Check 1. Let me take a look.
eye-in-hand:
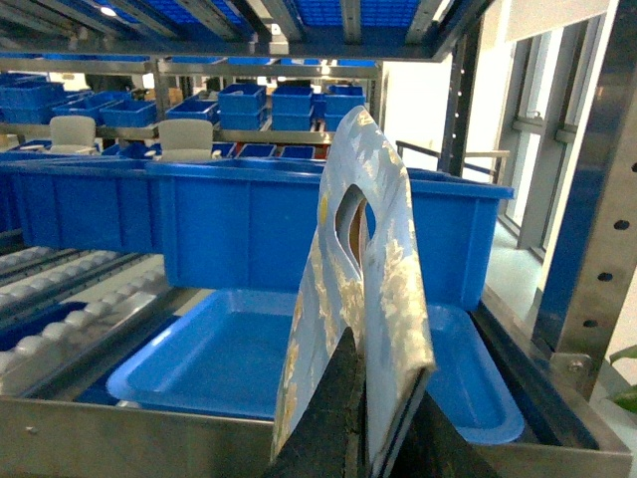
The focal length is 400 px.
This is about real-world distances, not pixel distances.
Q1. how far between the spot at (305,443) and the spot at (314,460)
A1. approx 0.3 centimetres

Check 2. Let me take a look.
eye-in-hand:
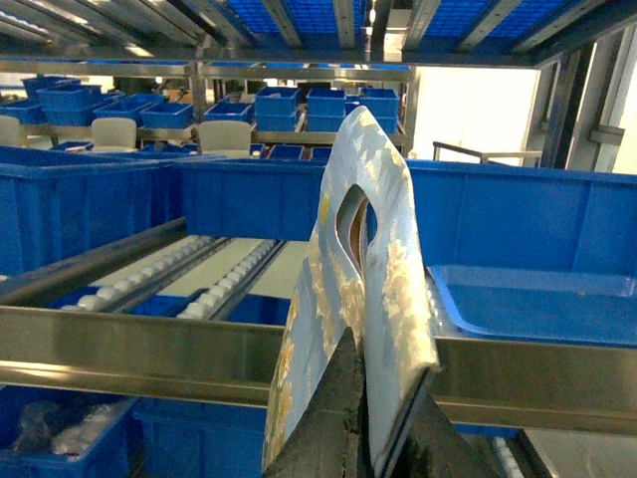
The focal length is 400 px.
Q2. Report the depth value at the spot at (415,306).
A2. It's roughly 6.9 centimetres from the lens.

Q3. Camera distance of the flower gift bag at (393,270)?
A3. It's 7.4 centimetres away.

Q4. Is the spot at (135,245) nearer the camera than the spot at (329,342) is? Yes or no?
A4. no

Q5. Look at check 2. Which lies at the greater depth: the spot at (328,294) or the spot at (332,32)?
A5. It's the spot at (332,32).

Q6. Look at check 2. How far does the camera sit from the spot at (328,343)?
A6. 12.1 centimetres or so.

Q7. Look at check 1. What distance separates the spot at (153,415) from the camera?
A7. About 29.9 centimetres from the camera.

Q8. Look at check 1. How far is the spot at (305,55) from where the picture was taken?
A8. It's about 100.7 centimetres away.

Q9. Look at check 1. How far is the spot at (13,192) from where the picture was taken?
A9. Around 84.4 centimetres.

